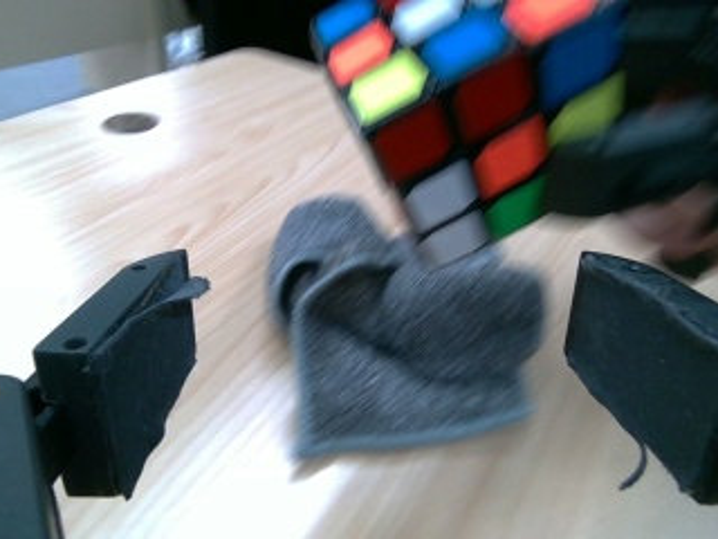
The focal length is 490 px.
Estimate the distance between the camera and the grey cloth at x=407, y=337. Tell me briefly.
It's 220 mm away.
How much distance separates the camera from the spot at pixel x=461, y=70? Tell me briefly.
Somewhere near 117 mm.
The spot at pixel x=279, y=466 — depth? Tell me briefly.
That's 201 mm.
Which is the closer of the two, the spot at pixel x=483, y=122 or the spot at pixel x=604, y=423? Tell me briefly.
Looks like the spot at pixel x=483, y=122.
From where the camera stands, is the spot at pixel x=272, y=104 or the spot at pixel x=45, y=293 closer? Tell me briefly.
It looks like the spot at pixel x=45, y=293 is nearer.
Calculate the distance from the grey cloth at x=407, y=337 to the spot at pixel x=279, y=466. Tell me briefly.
It comes to 77 mm.
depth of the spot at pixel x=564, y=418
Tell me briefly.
It's about 237 mm away.
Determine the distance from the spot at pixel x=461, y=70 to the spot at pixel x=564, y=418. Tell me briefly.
Around 184 mm.
